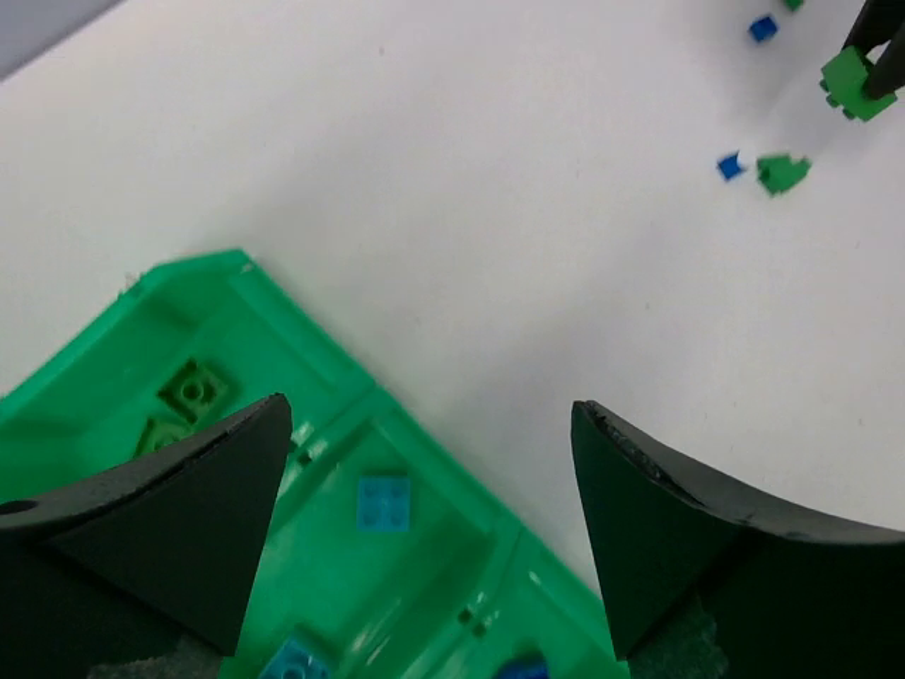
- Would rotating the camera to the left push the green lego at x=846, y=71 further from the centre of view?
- Yes.
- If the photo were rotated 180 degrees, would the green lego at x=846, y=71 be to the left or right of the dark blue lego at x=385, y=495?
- Left.
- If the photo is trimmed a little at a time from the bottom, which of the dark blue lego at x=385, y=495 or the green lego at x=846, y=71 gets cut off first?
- The dark blue lego.
